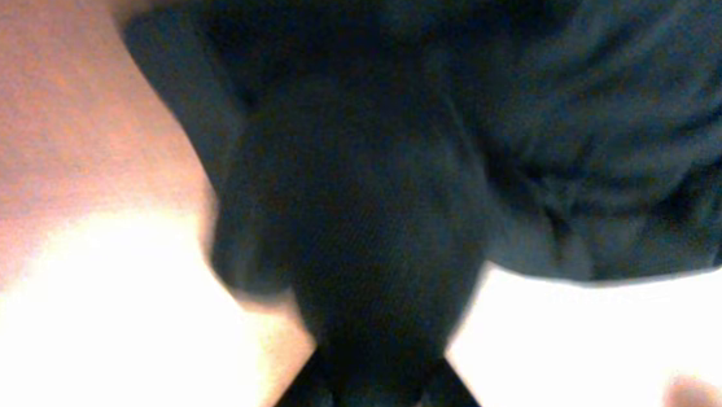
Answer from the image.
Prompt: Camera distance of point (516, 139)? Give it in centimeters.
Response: 27.7 cm

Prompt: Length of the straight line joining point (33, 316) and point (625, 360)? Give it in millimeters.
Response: 480 mm

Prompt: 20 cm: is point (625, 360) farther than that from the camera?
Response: yes

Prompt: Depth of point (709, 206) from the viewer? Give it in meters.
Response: 0.290 m

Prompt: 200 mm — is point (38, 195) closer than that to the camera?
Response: no

